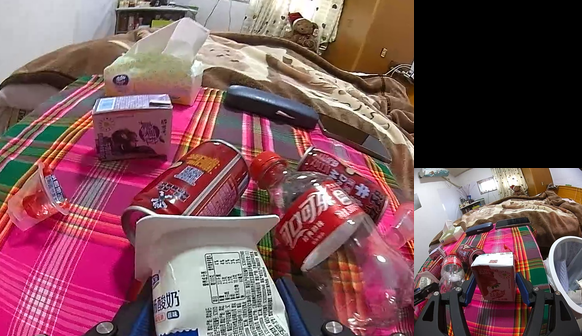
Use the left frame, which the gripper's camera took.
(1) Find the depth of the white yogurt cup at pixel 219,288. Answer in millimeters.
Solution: 79 mm
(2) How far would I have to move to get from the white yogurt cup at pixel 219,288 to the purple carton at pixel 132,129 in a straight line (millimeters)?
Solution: 163 mm
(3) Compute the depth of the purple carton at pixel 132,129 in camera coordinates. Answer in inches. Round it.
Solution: 8 in
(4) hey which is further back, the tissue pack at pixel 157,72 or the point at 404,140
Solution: The point at 404,140
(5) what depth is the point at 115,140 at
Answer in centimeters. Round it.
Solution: 20 cm
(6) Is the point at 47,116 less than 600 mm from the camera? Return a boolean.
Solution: True
